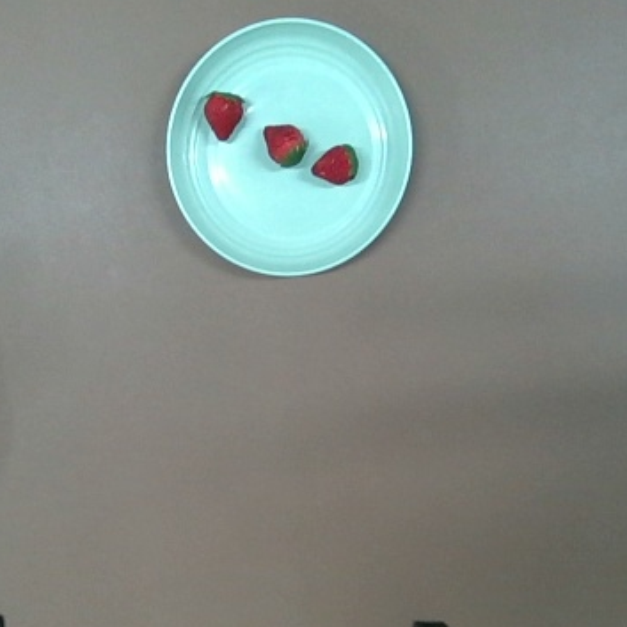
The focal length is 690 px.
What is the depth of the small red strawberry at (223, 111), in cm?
51.0
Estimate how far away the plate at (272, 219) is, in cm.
53.4
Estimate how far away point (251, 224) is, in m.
0.585
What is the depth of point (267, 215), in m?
0.585
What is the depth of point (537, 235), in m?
0.587
